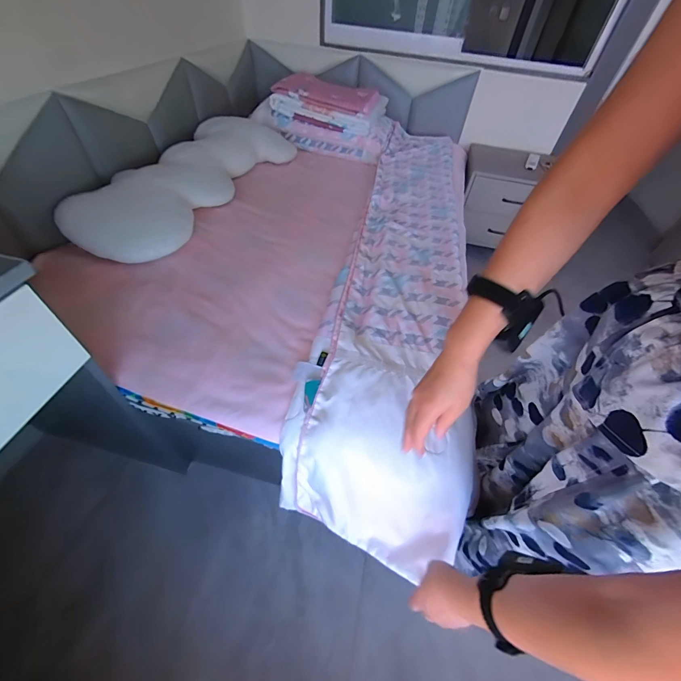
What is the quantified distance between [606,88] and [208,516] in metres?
2.04

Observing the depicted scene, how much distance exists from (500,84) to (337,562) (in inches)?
74.88

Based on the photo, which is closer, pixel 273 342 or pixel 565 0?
pixel 273 342

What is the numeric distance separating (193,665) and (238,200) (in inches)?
48.20

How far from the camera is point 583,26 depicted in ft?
4.28

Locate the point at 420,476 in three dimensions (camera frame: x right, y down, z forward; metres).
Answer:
(0.144, 0.244, 0.560)

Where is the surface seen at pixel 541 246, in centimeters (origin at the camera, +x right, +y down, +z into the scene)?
(19.4, -9.1, 30.2)

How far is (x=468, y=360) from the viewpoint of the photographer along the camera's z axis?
34.9 centimetres

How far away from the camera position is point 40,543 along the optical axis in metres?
0.75

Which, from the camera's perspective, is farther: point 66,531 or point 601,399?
point 66,531

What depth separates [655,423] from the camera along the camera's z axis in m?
0.25

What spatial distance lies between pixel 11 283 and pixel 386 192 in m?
1.05

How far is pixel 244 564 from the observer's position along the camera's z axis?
80.4 cm

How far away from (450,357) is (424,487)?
1.020ft

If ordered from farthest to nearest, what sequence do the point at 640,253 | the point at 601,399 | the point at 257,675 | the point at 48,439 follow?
the point at 48,439
the point at 257,675
the point at 640,253
the point at 601,399

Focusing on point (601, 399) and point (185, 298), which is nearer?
point (601, 399)

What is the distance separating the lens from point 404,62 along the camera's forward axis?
50.38 inches

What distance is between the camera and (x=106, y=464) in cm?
88.2

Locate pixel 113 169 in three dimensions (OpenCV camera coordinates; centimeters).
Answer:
(-63.2, -47.7, 87.2)

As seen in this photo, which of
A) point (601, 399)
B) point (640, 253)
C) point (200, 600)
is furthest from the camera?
point (200, 600)

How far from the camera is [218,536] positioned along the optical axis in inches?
32.74

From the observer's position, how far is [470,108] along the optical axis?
55.70 inches

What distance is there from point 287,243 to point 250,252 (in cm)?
11.9
